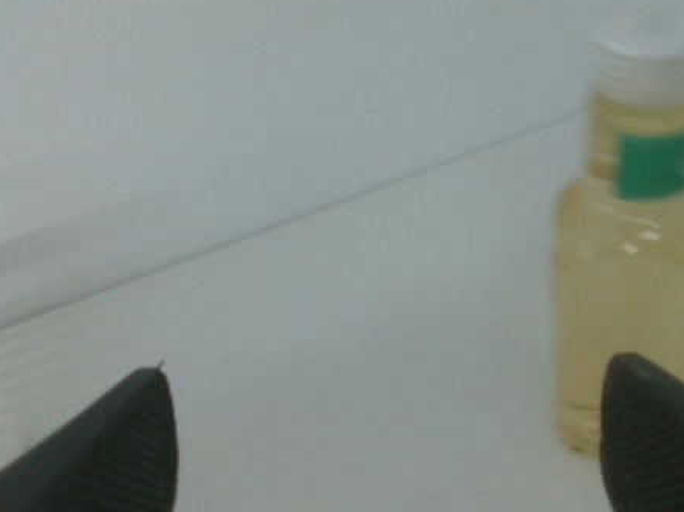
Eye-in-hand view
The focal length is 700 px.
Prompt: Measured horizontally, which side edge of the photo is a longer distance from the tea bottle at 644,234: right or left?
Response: left

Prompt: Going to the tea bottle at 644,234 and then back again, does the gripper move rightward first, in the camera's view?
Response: yes

